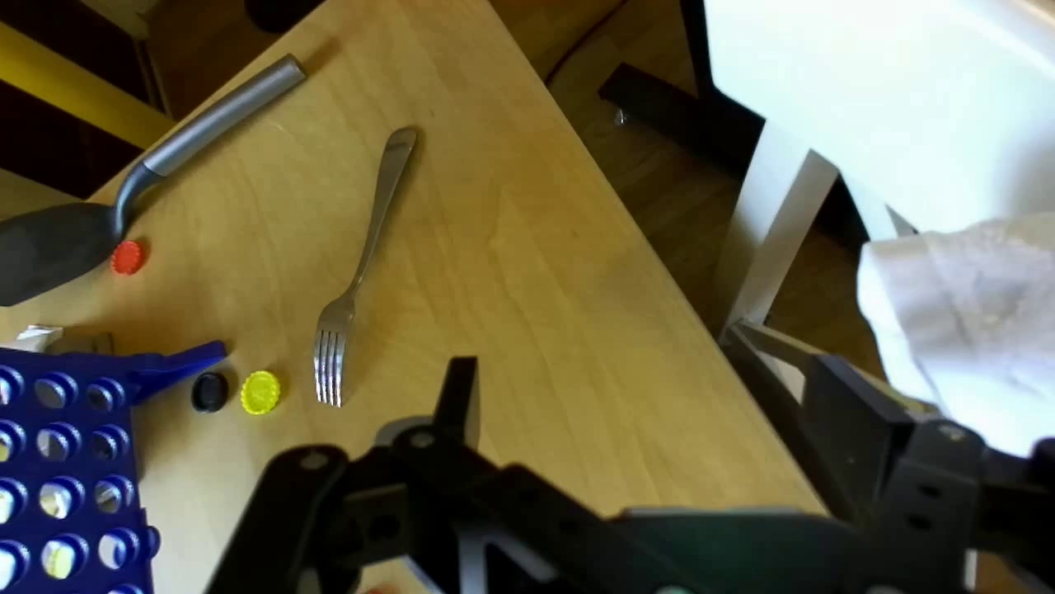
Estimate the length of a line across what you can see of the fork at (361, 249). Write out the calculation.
Real size ≈ 20.9 cm
Endpoints: (319, 402), (395, 131)
Size in the image = √((395 - 319)² + (402 - 131)²) = 281 px
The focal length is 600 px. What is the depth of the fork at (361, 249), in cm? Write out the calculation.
Depth = focal length · real size / size in the image = 600 · 20.9 / 281 = 44.6 cm
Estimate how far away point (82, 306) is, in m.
0.56
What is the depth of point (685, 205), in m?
1.24
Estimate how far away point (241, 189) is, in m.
0.52
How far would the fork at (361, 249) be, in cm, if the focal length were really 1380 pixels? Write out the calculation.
Depth = focal length · real size / size in the image = 1380 · 20.9 / 281 = 102.6 cm
